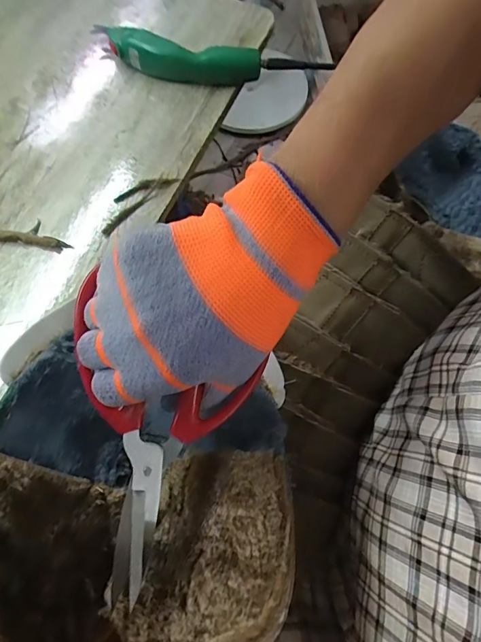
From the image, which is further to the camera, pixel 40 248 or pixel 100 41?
pixel 100 41

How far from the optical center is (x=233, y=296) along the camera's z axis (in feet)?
0.63

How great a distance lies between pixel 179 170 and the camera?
53.1 cm

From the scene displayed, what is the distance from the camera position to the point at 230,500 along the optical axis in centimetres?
23.4

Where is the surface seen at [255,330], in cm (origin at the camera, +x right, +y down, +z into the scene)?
(0.7, 0.5, 20.0)

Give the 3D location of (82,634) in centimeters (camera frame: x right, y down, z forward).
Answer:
(-8.9, 17.7, 24.0)

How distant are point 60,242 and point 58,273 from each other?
39 mm

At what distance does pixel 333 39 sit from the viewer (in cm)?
126.0

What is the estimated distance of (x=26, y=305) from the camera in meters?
0.47

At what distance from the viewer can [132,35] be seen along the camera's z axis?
0.60 metres

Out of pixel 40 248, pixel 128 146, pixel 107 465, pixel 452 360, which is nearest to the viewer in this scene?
pixel 452 360

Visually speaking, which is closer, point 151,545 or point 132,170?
point 151,545

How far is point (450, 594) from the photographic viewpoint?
0.621 ft

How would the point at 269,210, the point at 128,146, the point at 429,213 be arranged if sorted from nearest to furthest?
the point at 269,210
the point at 429,213
the point at 128,146

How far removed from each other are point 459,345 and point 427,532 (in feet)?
0.32

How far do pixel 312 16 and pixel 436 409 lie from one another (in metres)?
1.34

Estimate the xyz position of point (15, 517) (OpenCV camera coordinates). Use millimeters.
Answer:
(-120, 105, 226)

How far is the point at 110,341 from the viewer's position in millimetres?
200

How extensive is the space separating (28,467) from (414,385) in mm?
234

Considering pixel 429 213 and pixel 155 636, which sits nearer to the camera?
pixel 155 636

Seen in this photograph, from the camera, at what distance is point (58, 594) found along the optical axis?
0.23 meters

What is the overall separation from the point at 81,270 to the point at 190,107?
0.915 ft

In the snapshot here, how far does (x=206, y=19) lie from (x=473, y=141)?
1.543 feet
